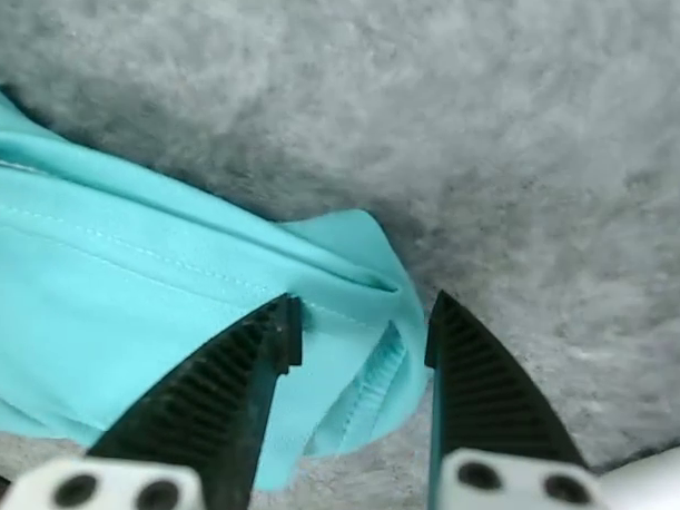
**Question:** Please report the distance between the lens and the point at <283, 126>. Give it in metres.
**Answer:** It's 0.124 m away.

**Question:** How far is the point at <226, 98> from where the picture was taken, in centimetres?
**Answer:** Depth: 12.1 cm.

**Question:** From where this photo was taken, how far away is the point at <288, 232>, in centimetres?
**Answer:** I'd estimate 13.2 cm.

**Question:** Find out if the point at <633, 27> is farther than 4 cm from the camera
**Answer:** yes

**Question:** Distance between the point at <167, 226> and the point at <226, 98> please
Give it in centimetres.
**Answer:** I get 3.6 cm.

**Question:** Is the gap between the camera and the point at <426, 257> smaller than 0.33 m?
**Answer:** yes

